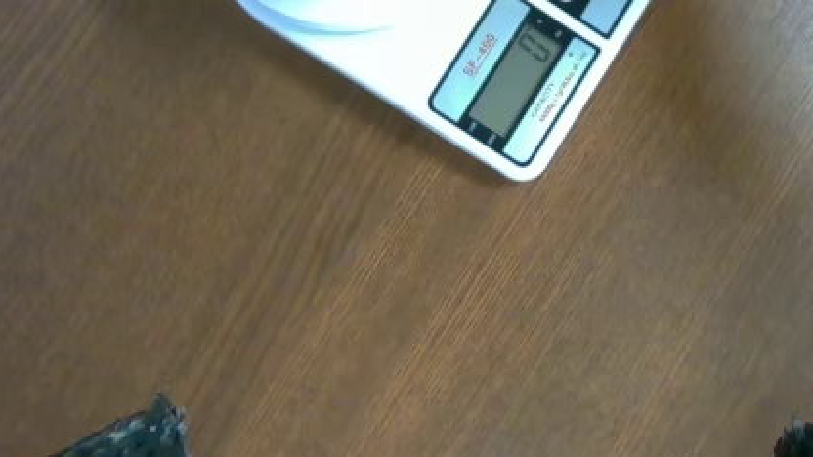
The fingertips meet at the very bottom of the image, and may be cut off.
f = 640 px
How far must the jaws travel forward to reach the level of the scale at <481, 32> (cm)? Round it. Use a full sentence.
The fingertips would draw level with the scale at <481, 32> after a forward move of 23 centimeters.
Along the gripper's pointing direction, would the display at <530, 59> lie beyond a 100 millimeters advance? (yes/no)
Yes
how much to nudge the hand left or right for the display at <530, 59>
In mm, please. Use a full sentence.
The sideways correction needed to align the end effector with the display at <530, 59> is 19 millimeters to the right.
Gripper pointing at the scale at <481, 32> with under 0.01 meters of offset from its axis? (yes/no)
No
